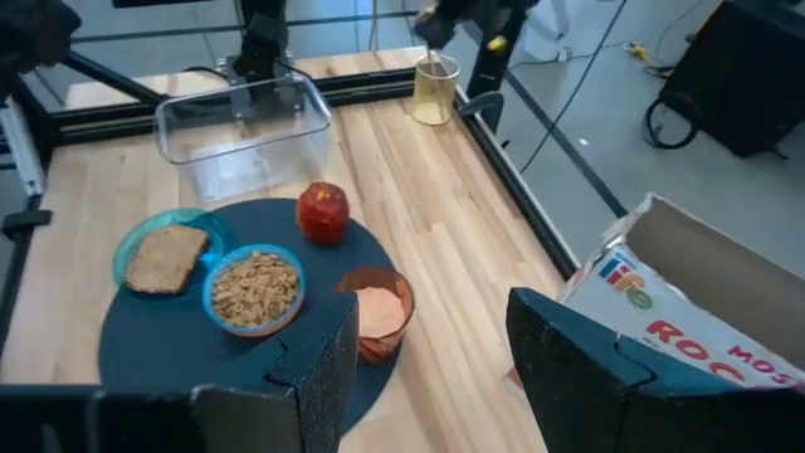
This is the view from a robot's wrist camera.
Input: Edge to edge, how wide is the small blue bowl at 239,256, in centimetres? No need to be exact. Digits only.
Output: 12
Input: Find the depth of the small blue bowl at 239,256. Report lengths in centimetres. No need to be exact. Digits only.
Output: 53
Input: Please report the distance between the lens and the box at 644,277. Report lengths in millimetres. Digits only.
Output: 225
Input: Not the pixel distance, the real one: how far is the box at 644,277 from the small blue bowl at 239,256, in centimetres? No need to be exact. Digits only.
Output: 46
